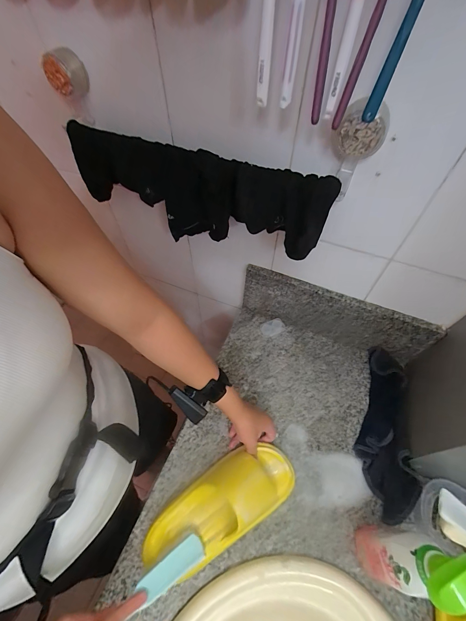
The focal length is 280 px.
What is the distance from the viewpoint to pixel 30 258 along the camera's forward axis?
0.787 feet

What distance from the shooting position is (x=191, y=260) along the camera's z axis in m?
0.707

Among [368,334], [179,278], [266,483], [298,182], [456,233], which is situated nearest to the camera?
[298,182]

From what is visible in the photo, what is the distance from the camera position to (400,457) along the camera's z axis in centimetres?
51.0

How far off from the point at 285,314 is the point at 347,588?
0.491m

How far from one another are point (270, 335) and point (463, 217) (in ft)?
1.413

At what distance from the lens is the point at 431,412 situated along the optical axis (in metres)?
0.522

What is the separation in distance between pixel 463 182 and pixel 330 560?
0.629 m

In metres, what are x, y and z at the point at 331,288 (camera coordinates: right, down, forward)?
(0.207, -0.046, 0.589)

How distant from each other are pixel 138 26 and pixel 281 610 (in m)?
0.893

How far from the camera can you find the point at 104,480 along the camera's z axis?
14.48 inches

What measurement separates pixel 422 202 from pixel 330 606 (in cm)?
64.2

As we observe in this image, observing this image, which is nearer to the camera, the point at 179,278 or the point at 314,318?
the point at 314,318

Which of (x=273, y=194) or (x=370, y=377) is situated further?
(x=370, y=377)

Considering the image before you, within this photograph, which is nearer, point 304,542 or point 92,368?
point 92,368

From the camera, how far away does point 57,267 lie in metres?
0.259

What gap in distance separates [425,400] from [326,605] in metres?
0.377

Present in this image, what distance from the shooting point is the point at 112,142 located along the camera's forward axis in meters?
0.445

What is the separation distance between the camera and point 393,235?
51.8 centimetres

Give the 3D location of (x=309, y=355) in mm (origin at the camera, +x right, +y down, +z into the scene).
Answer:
(182, 107, 666)

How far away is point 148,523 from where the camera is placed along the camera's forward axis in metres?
0.478

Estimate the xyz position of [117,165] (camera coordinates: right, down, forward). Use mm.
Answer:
(-195, -244, 473)

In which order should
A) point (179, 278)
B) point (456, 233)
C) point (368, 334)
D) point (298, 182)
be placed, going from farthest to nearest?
point (179, 278), point (368, 334), point (456, 233), point (298, 182)
